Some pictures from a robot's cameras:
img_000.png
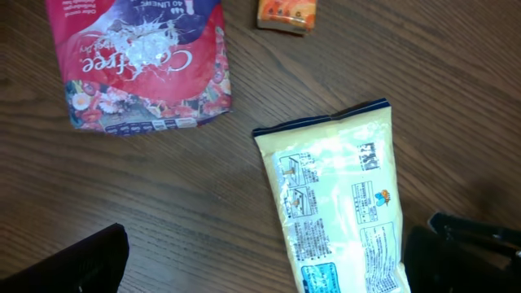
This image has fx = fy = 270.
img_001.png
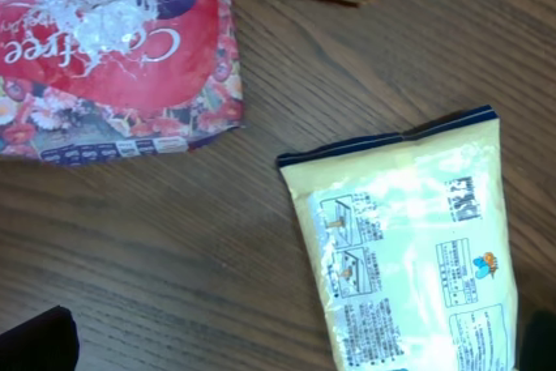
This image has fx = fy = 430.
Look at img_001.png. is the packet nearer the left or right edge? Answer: right
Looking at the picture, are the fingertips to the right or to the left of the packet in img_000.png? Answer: left
